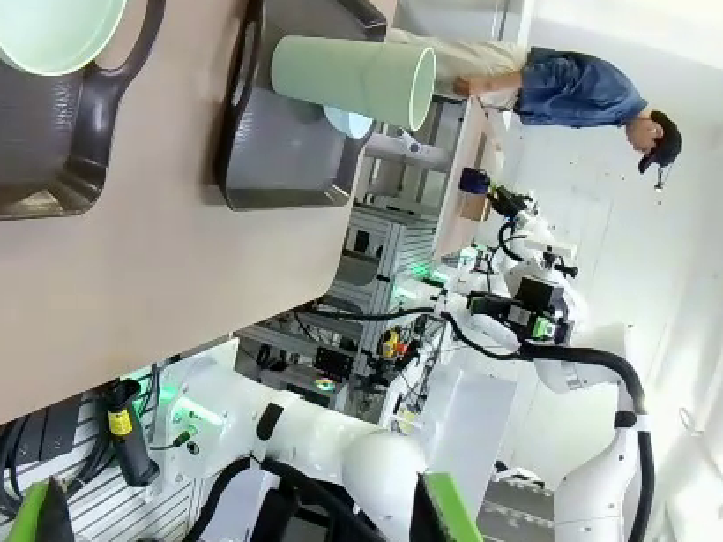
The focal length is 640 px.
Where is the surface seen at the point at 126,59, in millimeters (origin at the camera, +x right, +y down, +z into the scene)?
(-173, -162, 440)

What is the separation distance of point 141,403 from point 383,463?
354 mm

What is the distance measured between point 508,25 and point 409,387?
7.243 feet

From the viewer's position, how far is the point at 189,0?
19.50 inches

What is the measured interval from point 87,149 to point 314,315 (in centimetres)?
220.6

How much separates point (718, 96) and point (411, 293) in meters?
2.841

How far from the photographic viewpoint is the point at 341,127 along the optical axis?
0.794 metres

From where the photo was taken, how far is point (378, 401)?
2628 mm

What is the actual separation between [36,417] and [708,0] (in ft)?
15.140

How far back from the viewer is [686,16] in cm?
351.8

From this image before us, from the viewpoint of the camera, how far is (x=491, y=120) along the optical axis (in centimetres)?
285.6

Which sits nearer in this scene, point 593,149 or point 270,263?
point 270,263

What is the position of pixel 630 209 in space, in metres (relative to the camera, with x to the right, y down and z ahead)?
(2.036, -0.479, 4.545)

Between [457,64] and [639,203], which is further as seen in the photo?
[639,203]

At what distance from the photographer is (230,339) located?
42.49 inches

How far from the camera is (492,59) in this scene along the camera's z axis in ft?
8.208

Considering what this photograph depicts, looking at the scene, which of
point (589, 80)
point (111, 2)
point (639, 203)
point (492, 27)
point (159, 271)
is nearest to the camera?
point (111, 2)

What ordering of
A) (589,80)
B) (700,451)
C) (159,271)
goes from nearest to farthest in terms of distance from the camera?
(159,271) < (589,80) < (700,451)

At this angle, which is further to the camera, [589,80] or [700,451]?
[700,451]

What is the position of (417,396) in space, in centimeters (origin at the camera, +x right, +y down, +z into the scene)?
(25.7, 56.1, 284.7)

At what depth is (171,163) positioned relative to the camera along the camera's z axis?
0.545m

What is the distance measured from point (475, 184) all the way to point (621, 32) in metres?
1.952

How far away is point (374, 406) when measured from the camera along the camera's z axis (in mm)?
2659
